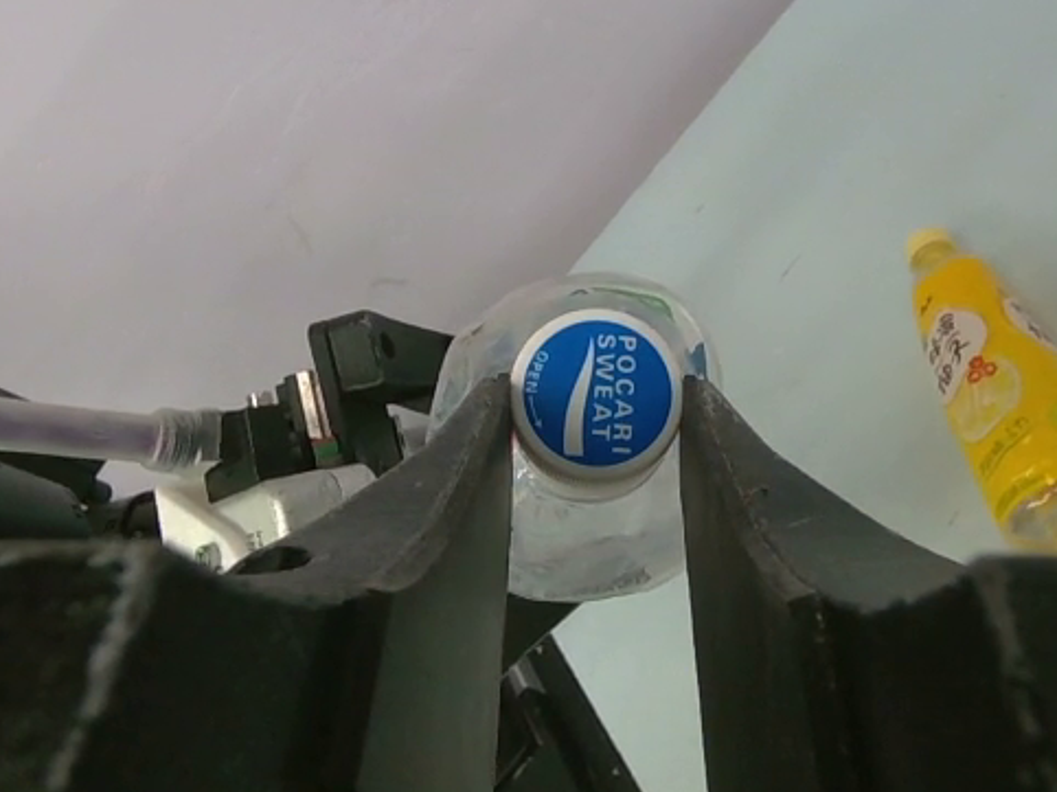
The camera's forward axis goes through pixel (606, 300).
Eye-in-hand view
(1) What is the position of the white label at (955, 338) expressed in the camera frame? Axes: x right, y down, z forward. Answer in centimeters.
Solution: (18.5, 2.1, 45.4)
